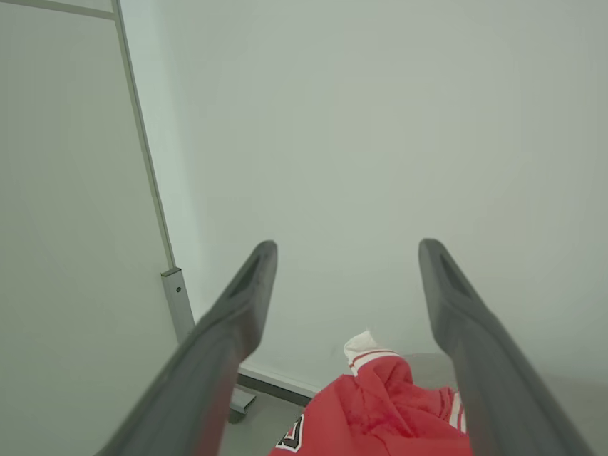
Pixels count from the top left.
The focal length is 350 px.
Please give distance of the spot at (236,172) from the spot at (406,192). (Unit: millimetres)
Straight line: 381 mm.

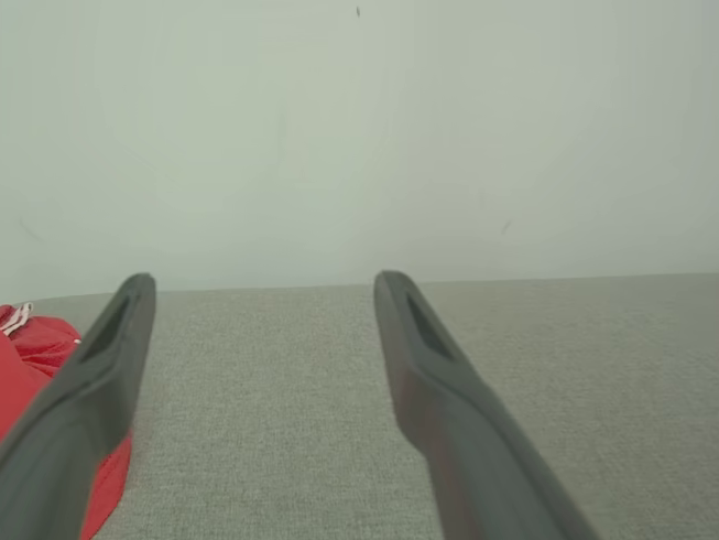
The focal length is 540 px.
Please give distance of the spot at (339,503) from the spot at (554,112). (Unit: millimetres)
Straight line: 533 mm.

